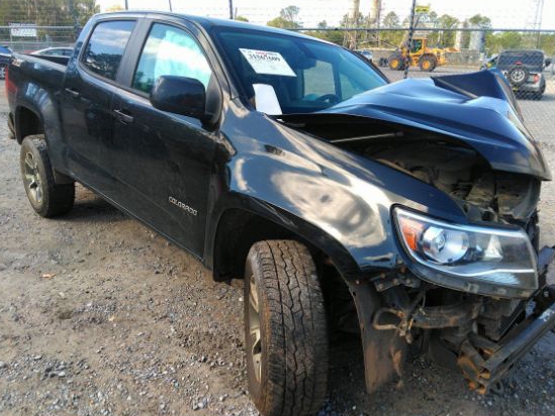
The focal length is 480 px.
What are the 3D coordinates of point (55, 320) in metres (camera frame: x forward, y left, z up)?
(2.88, 1.36, -0.69)

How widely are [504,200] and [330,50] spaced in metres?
1.88

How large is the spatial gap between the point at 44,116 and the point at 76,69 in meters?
0.59

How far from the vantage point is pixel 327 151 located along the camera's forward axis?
6.48 feet

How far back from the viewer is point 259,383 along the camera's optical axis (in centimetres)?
212

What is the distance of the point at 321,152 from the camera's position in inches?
77.6

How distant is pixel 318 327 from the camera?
6.34ft

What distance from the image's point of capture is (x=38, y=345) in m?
2.63

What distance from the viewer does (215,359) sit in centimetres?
261

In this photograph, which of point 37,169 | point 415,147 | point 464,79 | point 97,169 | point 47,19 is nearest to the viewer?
point 415,147

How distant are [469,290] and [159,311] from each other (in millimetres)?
1997

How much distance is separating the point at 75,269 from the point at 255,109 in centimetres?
207

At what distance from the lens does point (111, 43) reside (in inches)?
137

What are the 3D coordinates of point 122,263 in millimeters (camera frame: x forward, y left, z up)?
(3657, 1196, -425)

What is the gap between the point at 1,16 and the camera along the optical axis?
923 inches

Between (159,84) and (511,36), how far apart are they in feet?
93.8

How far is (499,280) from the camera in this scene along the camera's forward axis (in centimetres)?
170

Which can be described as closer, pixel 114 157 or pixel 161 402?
pixel 161 402

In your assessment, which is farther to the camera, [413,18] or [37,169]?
[413,18]

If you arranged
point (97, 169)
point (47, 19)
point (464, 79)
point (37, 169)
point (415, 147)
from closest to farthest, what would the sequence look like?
point (415, 147), point (464, 79), point (97, 169), point (37, 169), point (47, 19)

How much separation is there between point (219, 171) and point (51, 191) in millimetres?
2549

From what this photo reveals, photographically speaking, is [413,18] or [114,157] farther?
[413,18]

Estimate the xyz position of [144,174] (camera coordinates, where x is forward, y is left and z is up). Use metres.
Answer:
(2.97, 0.84, 0.21)
